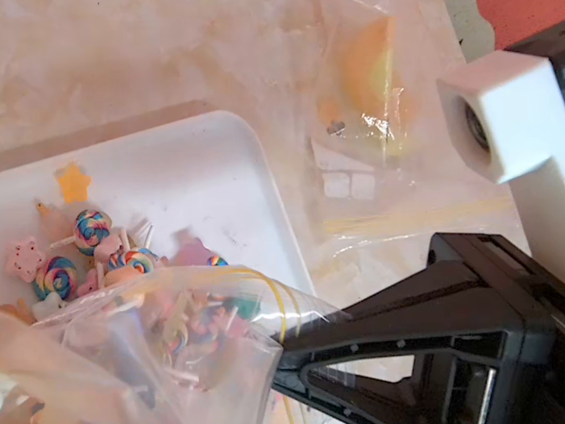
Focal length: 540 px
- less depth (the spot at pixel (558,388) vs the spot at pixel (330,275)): spot at pixel (558,388)
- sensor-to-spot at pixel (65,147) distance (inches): 12.6
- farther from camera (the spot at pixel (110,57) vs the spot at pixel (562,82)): spot at pixel (110,57)
